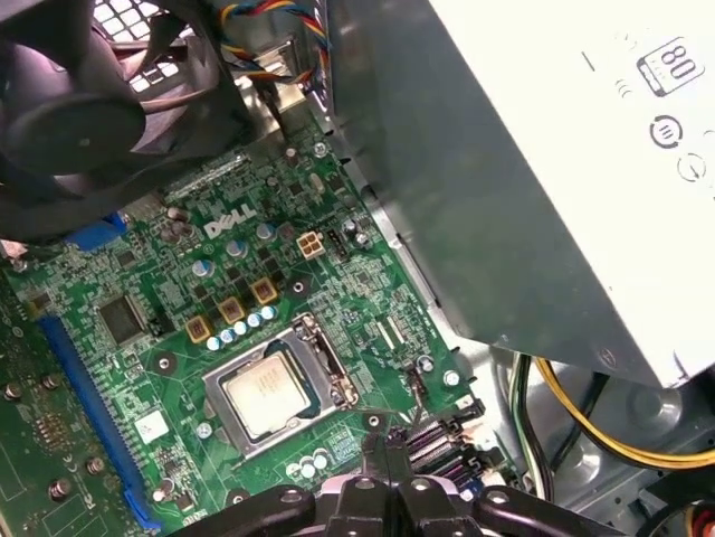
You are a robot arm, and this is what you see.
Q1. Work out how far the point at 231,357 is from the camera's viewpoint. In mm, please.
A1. About 216 millimetres

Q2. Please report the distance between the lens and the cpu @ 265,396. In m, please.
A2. About 0.210 metres

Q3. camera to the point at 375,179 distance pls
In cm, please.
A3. About 21.4 centimetres

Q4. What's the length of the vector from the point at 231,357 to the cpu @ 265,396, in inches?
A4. About 1.0 inches

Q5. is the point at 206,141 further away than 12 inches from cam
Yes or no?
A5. No

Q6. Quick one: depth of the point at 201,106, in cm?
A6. About 15.5 centimetres

